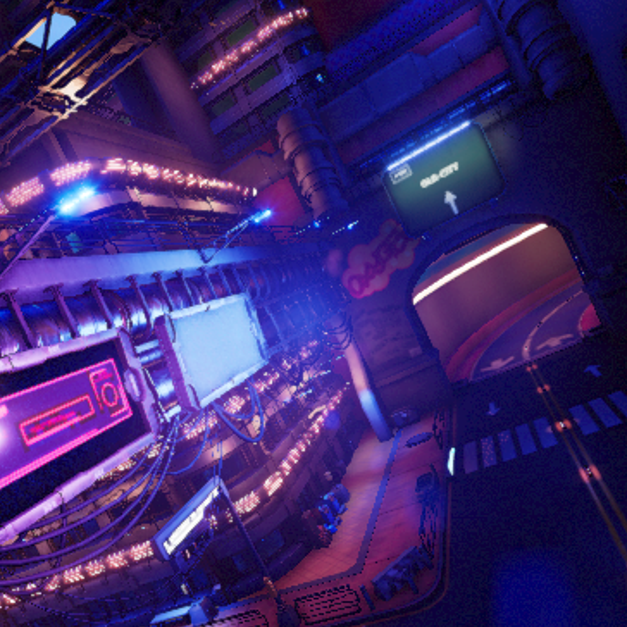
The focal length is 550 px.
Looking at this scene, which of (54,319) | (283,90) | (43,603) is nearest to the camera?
(54,319)

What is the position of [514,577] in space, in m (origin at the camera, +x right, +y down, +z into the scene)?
(7.24, 9.65, 19.60)

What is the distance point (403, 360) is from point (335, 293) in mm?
8339

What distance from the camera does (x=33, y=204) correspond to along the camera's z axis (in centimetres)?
2661

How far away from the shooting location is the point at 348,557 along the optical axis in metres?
26.2

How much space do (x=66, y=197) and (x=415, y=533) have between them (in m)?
22.1

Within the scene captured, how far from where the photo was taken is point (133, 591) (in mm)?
29306

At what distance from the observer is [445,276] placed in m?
63.8

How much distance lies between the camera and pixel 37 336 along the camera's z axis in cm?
1225

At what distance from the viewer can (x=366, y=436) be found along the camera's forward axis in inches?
1815

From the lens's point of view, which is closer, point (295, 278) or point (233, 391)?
point (233, 391)

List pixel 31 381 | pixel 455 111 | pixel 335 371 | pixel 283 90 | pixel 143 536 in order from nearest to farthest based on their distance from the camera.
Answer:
pixel 31 381, pixel 143 536, pixel 455 111, pixel 335 371, pixel 283 90

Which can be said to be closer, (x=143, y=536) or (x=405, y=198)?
(x=143, y=536)

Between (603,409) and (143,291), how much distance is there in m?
25.7

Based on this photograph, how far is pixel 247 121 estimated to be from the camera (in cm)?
5620

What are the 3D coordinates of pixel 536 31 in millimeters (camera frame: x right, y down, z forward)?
(13584, -17077, 37079)

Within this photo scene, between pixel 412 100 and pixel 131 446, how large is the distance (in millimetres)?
38930

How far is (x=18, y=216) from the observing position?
1324 centimetres

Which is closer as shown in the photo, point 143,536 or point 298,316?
point 143,536

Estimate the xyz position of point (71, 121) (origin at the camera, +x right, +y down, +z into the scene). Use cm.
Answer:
(-1337, -1039, 3070)

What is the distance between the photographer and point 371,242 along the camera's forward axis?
147 feet

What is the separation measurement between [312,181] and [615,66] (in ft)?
66.7

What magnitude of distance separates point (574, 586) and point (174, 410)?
14.2m
